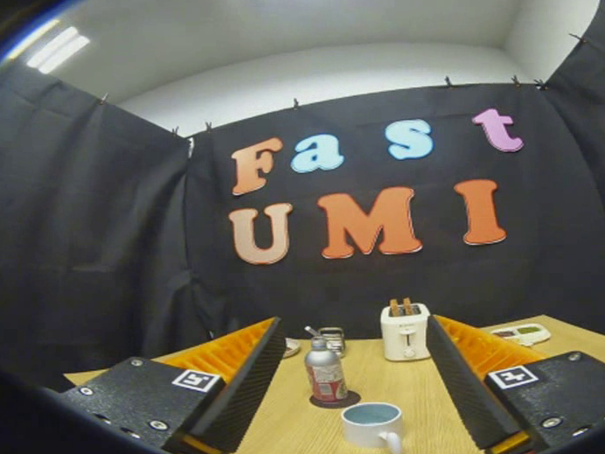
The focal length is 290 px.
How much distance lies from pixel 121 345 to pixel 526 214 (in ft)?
5.91

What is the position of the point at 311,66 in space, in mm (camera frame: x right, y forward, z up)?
(17, 1484, 1109)

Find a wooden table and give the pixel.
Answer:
(304,436)

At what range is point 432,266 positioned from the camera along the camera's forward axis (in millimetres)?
963

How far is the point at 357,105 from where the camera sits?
46.55 inches

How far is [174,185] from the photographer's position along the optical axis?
1467 mm

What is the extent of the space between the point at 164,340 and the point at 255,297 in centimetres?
52.3

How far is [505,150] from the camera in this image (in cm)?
88.6

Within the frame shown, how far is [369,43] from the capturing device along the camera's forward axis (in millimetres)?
1397

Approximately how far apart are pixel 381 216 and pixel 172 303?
3.469 ft

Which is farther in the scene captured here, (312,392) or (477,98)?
(477,98)

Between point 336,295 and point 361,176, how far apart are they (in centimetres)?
56.0

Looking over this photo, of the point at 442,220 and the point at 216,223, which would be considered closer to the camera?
the point at 442,220

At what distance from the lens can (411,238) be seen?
1.01m

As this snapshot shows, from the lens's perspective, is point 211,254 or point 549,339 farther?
point 211,254

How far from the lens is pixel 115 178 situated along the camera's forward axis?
1153 mm

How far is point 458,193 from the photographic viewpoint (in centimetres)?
95.0

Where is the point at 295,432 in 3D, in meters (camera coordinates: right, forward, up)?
(-0.033, 0.400, -0.439)
